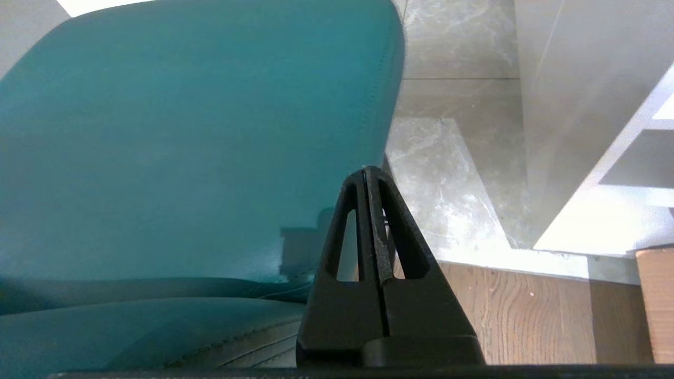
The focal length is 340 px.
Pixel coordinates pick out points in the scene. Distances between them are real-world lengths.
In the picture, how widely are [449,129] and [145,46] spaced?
0.796m

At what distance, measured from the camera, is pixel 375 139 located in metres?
0.231

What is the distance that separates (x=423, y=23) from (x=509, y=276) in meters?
0.911

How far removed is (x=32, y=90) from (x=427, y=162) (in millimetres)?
780

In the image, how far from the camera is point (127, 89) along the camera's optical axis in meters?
0.287

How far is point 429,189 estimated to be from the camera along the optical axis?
0.855 metres

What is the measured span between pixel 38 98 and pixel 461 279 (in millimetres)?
733

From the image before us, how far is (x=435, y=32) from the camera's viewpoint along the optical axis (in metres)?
1.157

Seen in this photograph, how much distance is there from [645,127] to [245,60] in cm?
39.3

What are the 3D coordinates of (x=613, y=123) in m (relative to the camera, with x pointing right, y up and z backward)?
(0.325, 0.083, -0.398)

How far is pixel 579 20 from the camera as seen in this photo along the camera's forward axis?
0.541 m

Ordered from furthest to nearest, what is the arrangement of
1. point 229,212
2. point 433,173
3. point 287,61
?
point 433,173 → point 287,61 → point 229,212

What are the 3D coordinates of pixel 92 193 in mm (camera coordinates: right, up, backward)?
(-177, -1, -243)

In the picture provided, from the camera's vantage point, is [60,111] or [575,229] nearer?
[60,111]

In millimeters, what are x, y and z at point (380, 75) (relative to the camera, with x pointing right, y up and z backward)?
(31, 88, -253)

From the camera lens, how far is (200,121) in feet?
0.838

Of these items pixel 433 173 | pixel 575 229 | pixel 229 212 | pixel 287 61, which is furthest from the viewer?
pixel 433 173

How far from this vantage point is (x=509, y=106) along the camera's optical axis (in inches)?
37.03

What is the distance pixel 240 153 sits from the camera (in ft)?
0.771

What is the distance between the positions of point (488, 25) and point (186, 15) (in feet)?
3.608

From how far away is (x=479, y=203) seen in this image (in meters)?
0.811

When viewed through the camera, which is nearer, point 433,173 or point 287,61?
point 287,61

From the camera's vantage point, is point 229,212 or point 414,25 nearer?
point 229,212
